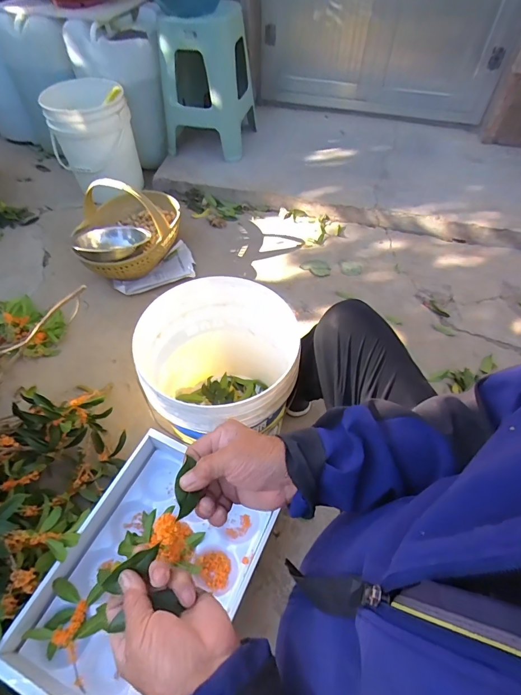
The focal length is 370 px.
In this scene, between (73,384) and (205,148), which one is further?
(205,148)

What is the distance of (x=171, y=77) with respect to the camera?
1.650 metres

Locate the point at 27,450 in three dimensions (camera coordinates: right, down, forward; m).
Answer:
(-0.546, 0.241, 0.864)

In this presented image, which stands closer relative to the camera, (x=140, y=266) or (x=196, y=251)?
(x=140, y=266)

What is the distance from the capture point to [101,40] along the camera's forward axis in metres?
1.548

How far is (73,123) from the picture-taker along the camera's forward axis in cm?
146.3

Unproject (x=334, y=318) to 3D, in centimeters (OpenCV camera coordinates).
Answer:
(11.5, -4.5, 57.8)

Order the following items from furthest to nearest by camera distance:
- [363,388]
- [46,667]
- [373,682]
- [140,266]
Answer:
[140,266] → [46,667] → [363,388] → [373,682]

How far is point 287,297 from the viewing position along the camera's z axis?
4.231 feet

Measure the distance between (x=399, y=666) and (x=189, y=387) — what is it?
938 millimetres

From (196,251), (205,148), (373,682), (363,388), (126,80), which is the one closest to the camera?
(373,682)

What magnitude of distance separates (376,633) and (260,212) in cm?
169.4

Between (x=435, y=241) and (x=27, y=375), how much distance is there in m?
1.607

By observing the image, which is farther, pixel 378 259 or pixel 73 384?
pixel 378 259

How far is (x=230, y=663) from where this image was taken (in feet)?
0.871

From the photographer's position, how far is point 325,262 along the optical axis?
1.451 m

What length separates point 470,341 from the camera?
119.8 centimetres

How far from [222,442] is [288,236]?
1.351 m

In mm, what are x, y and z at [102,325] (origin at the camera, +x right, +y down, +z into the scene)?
(-522, -71, 1221)

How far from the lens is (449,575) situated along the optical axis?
15.4 cm

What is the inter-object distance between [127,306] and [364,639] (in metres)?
1.245

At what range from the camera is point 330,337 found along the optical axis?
569 mm

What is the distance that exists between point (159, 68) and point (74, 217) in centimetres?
75.8
